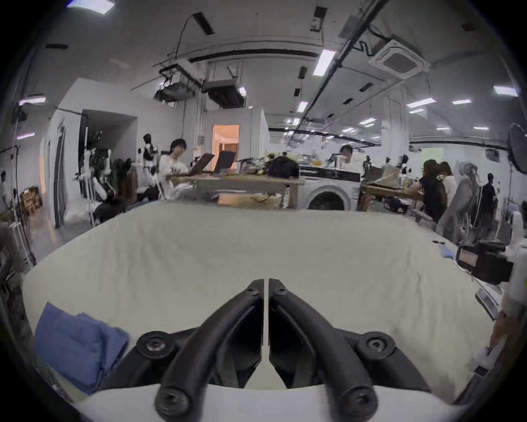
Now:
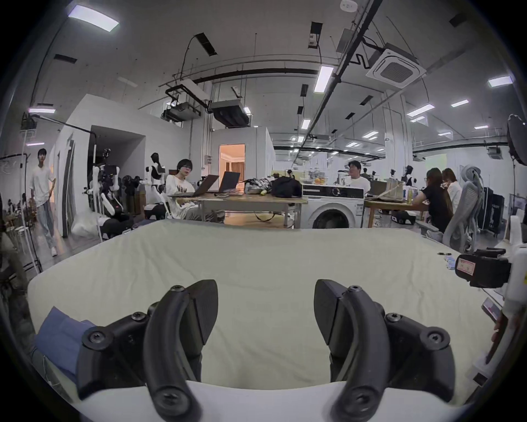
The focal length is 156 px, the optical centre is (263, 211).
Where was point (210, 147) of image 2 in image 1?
[204, 128]
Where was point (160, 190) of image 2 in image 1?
[152, 172]
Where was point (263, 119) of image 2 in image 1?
[258, 100]
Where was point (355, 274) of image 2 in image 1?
[356, 256]
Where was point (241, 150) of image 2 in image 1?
[235, 131]
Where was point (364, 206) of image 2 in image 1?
[360, 190]
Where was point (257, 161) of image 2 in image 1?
[251, 142]
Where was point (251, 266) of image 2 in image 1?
[252, 246]
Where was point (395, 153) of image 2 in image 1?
[391, 142]
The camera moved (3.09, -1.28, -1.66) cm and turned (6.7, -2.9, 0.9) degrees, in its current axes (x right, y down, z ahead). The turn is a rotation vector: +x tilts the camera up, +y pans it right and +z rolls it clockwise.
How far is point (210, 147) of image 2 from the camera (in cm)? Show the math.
Match in image 1: (204, 128)
Lens distortion: too large to triangulate
Depth by eye ≈ 593.7 cm
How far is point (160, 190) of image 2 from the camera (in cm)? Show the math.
Match in image 1: (152, 172)
Lens distortion: too large to triangulate
Depth by eye ≈ 306.4 cm
